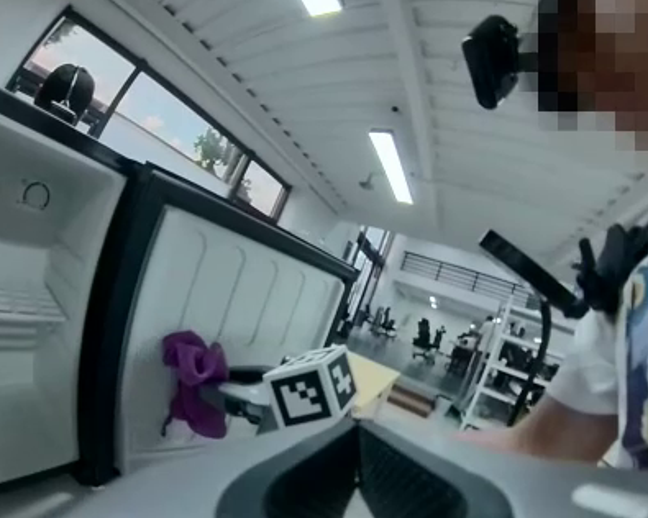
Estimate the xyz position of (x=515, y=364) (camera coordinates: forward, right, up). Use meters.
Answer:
(2.589, 2.615, -1.377)

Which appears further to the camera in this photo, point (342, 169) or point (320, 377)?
point (342, 169)

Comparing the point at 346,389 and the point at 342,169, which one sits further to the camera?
the point at 342,169

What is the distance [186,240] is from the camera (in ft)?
0.867

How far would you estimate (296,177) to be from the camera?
3796 mm

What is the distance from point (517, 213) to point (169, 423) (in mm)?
3502

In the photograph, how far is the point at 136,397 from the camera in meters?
0.230

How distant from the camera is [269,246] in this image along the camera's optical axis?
345 mm

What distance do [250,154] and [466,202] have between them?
2.854m

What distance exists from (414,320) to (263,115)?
12.236 feet

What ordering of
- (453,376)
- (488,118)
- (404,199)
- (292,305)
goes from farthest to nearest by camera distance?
(453,376), (404,199), (488,118), (292,305)

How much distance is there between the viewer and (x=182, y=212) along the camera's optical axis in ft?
0.840

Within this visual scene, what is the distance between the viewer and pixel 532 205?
223.4 centimetres

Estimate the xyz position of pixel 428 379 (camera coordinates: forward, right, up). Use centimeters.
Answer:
(337.2, 164.3, -187.7)

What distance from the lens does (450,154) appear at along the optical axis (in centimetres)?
226.2

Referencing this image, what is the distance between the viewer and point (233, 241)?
1.009ft

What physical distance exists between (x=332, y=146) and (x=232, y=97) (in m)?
1.265

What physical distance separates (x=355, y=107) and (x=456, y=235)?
103.17 inches

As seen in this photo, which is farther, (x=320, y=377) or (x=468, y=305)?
(x=468, y=305)

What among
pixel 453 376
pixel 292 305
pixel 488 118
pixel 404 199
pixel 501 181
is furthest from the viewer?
pixel 453 376

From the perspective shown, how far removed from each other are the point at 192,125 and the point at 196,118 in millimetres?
82

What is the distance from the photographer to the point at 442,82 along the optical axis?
1546 mm

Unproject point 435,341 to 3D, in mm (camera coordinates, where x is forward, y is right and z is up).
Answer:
(3709, 1858, -1355)
